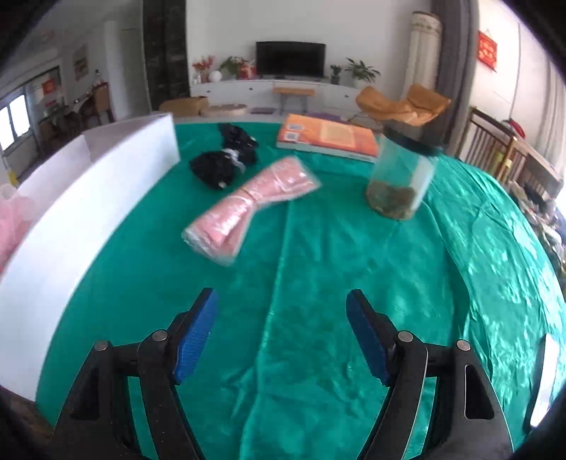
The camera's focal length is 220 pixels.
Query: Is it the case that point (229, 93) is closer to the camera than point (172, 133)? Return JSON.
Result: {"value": false}
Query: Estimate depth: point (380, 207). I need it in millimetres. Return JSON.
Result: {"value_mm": 260}
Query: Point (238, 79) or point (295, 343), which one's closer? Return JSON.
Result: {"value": "point (295, 343)"}
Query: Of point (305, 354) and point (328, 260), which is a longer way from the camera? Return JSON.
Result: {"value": "point (328, 260)"}
